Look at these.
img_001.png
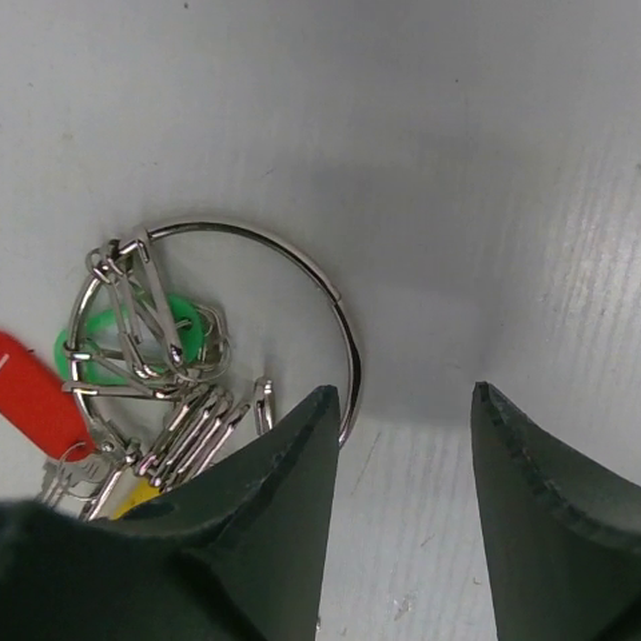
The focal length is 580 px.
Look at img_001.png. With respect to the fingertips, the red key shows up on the left side of the frame.
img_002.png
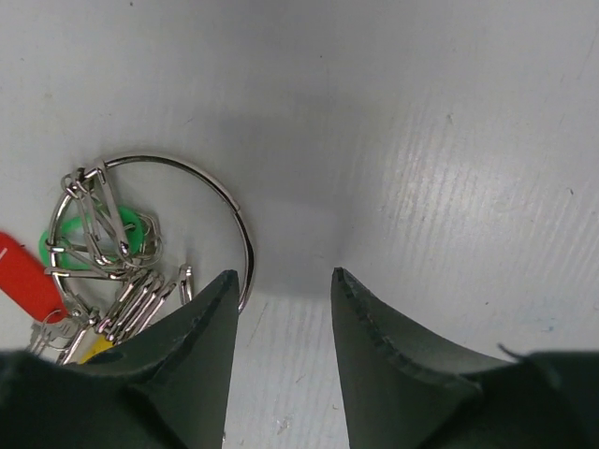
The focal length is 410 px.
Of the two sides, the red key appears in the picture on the left.
